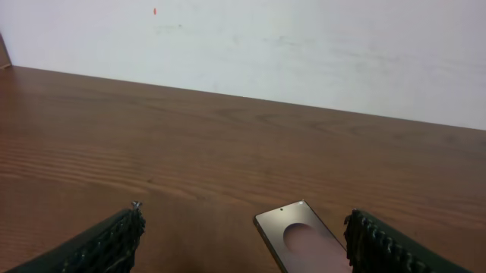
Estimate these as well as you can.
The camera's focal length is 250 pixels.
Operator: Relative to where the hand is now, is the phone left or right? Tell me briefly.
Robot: Looks like right.
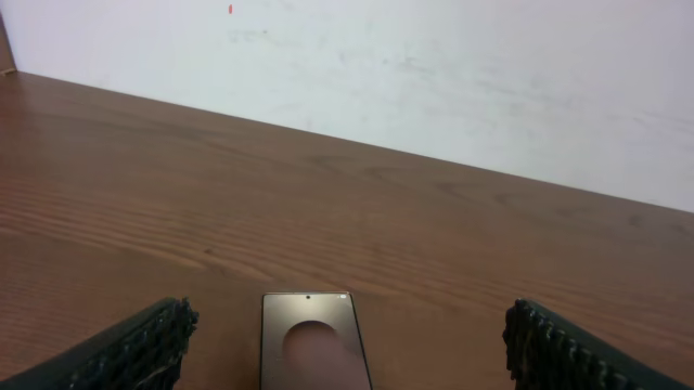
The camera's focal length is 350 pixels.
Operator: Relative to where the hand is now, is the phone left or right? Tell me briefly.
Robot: Looks like left.
